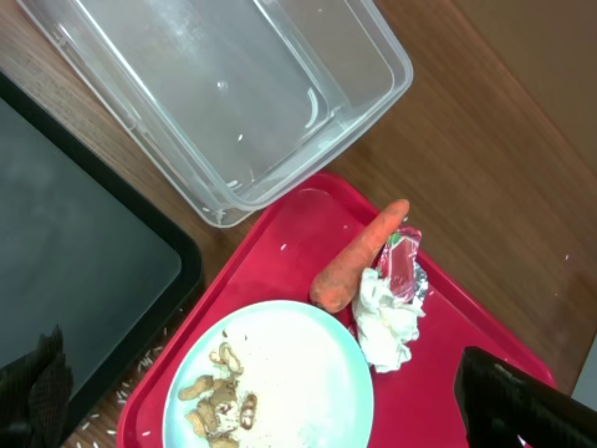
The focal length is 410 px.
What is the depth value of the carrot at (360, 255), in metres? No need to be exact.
0.36
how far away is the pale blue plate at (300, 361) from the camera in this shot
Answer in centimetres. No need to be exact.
36
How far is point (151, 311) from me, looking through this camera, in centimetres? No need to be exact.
31
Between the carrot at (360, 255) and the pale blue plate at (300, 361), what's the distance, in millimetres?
107
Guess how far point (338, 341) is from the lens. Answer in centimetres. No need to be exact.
37
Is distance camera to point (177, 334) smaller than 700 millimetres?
Yes.
